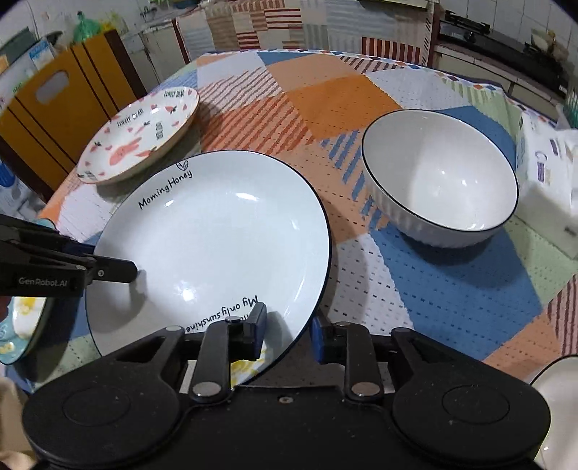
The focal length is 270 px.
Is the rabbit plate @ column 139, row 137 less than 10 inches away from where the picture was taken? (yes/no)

No.

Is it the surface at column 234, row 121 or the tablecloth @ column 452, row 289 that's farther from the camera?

The surface at column 234, row 121.

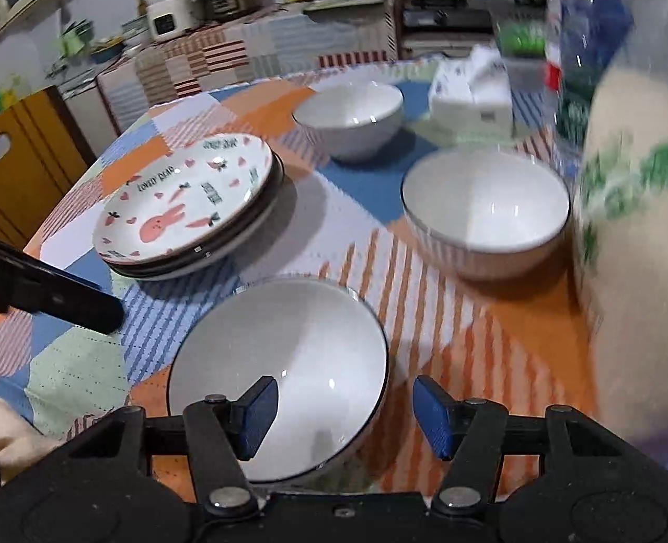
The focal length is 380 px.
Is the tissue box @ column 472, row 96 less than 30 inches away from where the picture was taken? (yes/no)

Yes.

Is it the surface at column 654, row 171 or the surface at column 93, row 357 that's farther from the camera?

The surface at column 93, row 357.

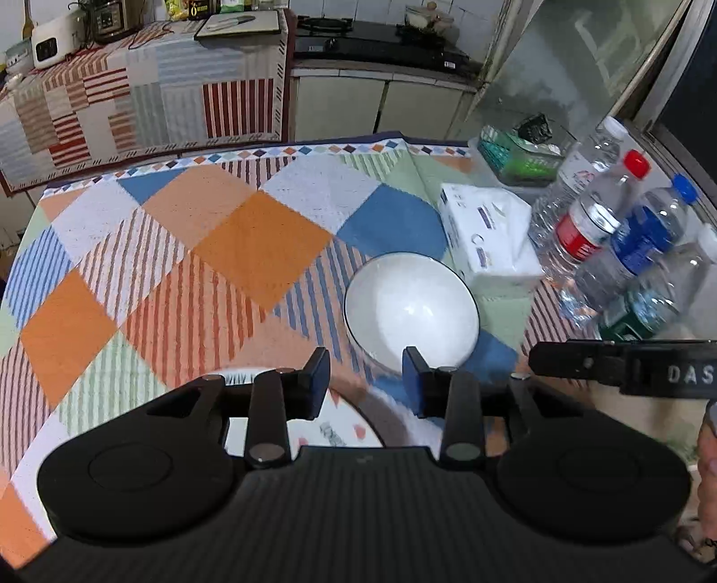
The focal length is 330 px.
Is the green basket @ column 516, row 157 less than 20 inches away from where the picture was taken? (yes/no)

Yes.

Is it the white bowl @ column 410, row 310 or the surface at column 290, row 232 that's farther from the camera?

The surface at column 290, row 232.

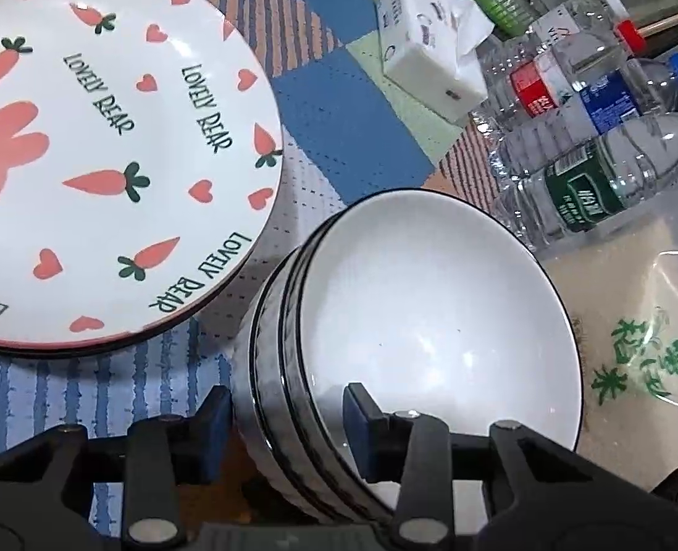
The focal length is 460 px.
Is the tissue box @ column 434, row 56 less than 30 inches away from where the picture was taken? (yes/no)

Yes.

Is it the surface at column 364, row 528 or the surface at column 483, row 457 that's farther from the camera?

The surface at column 483, row 457.

